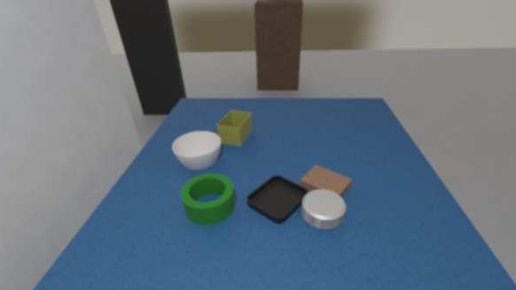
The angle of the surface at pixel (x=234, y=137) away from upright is 0°.
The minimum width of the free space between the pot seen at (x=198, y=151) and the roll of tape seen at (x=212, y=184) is 7.0cm.
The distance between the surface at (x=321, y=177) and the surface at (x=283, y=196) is 10.1cm.
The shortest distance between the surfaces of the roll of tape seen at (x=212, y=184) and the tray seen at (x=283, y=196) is 2.6cm.
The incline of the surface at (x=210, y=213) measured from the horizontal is 90°.
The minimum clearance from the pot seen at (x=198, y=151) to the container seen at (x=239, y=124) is 3.0cm.
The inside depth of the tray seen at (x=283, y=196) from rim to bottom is 1.2cm.
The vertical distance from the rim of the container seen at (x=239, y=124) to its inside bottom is 5.8cm.
